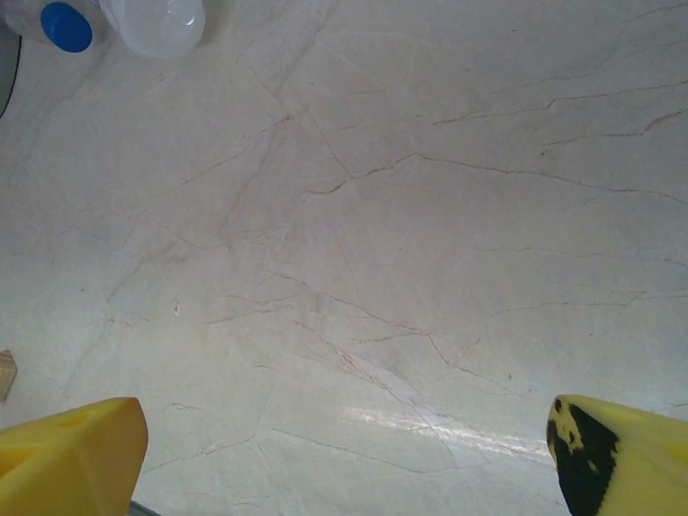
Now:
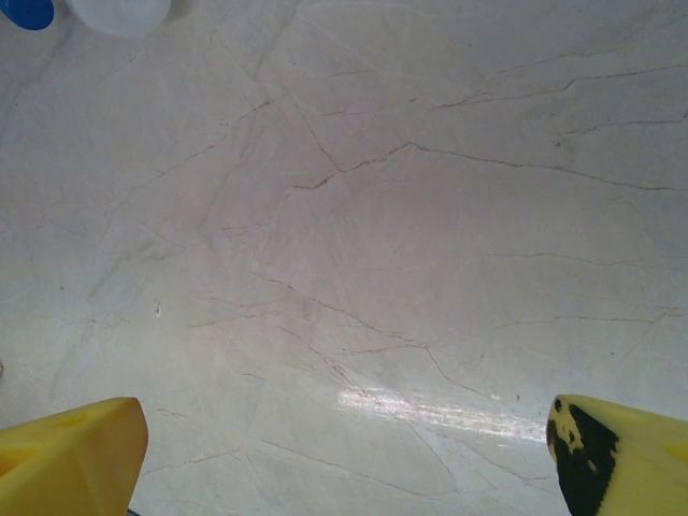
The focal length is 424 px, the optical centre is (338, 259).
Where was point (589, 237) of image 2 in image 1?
[570, 232]
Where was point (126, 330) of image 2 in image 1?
[144, 328]
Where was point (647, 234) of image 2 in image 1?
[618, 229]
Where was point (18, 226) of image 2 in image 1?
[42, 232]
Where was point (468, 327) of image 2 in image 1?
[465, 315]
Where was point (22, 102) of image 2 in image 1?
[53, 117]
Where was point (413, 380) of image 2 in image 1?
[416, 365]
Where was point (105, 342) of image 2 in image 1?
[123, 340]
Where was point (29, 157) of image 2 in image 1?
[57, 167]
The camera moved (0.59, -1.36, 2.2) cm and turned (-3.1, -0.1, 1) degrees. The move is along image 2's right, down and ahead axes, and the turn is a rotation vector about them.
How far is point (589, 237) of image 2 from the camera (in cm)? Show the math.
Match in image 1: (570, 232)
Lens distortion: small
Without the rotation = (570, 232) rotated by (3.1, 0.1, -1) degrees = (571, 205)
Shift in y = 205 - 237 = -32 px
Pixels from centre = 205 - 259 = -54 px
Depth = (focal length × move down - pixels from centre × move ahead) / shift = (424 × (-1.36) - (-54) × 2.2) / (-32) = (-576.64 - (-118.8)) / (-32) = -457.84 / (-32) = 14.3 cm
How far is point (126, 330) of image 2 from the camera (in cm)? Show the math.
Match in image 1: (144, 328)
Lens distortion: small
Without the rotation = (144, 328) rotated by (3.1, 0.1, -1) degrees = (147, 308)
Shift in y = 308 - 330 = -22 px
Pixels from centre = 308 - 259 = 49 px
Depth = (focal length × move down - pixels from centre × move ahead) / shift = (424 × (-1.36) - 49 × 2.2) / (-22) = (-576.64 - 107.8) / (-22) = -684.44 / (-22) = 31.1 cm
